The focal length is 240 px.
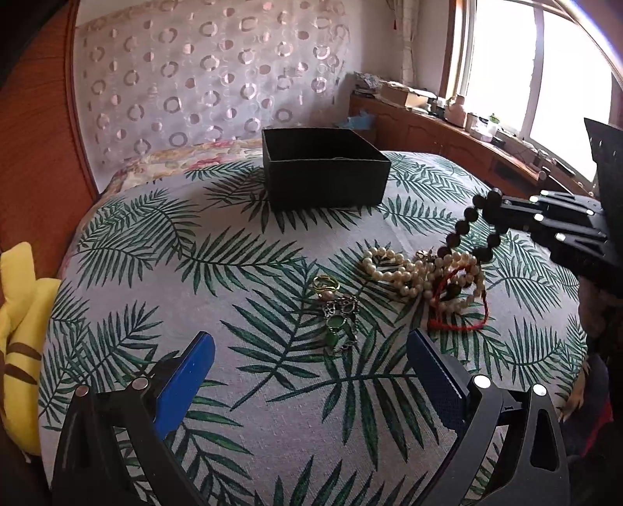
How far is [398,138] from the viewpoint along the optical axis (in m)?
1.543

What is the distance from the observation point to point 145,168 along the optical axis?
0.922 m

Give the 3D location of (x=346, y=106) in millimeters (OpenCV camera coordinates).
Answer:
(333, -1506, 1904)

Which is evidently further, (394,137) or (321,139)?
(394,137)

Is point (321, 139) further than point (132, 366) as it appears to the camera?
Yes

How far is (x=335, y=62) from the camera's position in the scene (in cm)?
153.8

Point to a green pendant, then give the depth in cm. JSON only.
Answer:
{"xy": [337, 311], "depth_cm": 16.3}

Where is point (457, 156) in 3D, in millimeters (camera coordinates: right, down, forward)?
(889, -659, 1147)

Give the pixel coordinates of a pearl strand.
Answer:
[393, 269]

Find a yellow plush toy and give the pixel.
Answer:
[20,335]

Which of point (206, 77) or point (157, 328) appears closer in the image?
point (157, 328)

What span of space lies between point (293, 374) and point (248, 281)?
79mm

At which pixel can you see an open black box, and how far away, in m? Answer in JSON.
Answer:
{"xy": [325, 171], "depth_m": 0.218}

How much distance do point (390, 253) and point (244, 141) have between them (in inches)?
52.45

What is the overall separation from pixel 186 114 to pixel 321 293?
80.55 inches

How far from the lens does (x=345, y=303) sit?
0.167 meters

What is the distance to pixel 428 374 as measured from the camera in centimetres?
8.4

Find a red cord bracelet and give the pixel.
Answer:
(460, 311)

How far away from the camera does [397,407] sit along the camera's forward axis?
0.117 meters

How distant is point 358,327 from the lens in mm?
156

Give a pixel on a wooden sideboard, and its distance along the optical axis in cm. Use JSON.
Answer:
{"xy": [448, 132], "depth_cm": 114.1}

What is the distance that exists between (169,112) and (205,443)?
2.122m

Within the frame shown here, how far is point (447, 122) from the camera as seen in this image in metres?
1.305
